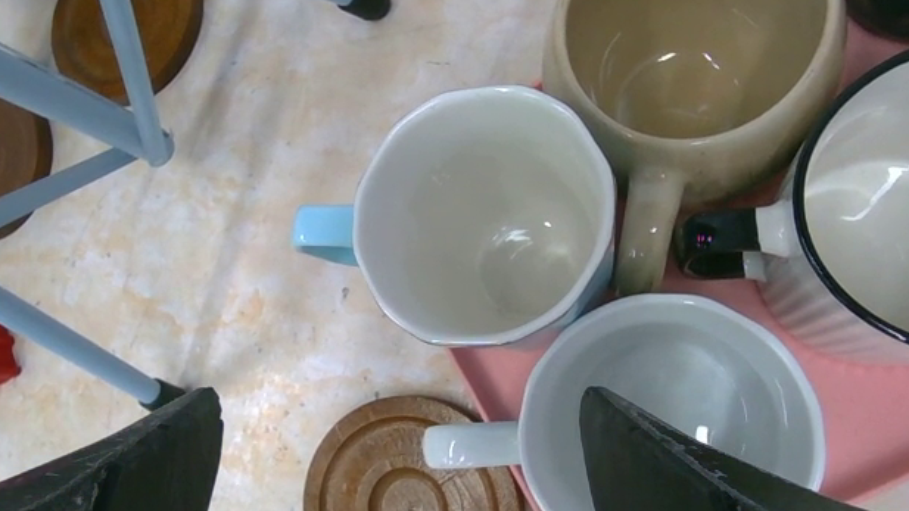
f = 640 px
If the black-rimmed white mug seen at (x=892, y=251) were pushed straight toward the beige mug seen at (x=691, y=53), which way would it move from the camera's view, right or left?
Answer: left
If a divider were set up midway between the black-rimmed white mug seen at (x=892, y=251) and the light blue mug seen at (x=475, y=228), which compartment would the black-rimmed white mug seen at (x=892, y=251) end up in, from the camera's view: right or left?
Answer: right
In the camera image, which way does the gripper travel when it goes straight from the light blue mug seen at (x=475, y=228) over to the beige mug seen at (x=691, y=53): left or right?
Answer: right
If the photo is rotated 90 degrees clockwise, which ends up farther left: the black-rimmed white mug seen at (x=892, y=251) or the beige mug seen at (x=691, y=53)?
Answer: the black-rimmed white mug
